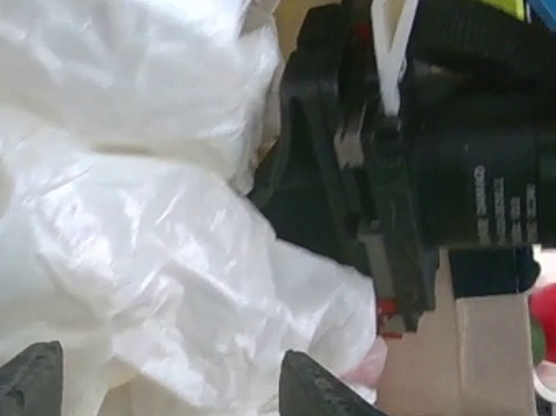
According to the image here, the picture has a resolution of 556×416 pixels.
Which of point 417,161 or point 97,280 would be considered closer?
point 97,280

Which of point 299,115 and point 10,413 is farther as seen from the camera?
point 299,115

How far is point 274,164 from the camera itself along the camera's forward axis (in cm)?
22.0

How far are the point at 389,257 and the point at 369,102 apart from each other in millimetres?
50

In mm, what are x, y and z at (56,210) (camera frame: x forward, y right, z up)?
(155, -50, 0)

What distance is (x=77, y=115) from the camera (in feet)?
0.54

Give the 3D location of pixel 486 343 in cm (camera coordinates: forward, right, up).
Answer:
(28.8, 8.1, -5.4)

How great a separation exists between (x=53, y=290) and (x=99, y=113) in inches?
1.71

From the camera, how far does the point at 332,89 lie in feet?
0.65

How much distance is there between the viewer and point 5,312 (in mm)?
154

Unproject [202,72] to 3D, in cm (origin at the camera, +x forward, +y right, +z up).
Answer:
(17.7, -1.9, 3.3)

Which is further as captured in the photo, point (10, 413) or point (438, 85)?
point (438, 85)

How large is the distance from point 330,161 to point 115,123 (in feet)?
0.23

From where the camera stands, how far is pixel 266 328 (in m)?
0.19

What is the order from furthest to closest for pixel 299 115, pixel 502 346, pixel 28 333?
1. pixel 502 346
2. pixel 299 115
3. pixel 28 333

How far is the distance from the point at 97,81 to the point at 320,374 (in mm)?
87

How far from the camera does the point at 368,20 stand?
21.0 cm

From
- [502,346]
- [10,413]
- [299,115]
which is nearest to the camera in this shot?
[10,413]

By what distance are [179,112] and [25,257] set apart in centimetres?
5.3

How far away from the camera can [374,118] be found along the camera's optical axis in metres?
0.20

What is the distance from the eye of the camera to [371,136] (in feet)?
0.65

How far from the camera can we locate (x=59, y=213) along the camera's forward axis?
15.6cm

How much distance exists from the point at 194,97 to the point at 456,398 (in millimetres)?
181
